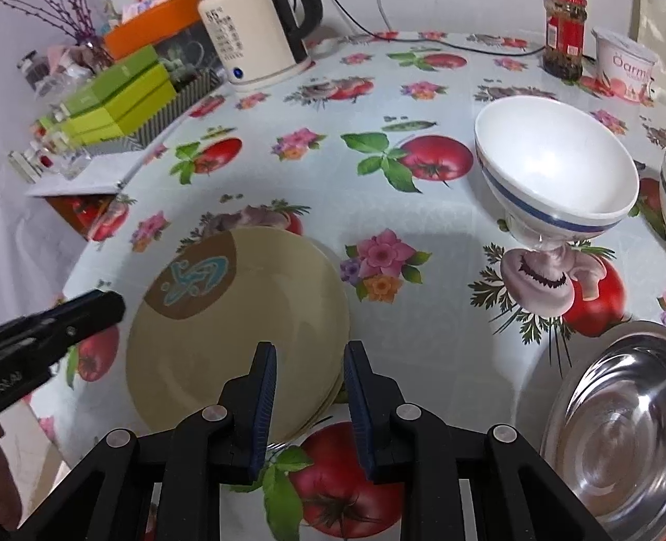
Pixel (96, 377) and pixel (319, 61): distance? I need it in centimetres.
Just about 54.8 centimetres.
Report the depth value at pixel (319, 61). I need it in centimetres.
Close to 46.2 centimetres.
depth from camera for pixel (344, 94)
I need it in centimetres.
Estimated at 36.0 centimetres.
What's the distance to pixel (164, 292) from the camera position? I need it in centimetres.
Close to 20.2 centimetres.
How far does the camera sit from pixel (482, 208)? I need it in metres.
Estimated at 0.218 metres.
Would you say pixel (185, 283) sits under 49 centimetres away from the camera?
yes
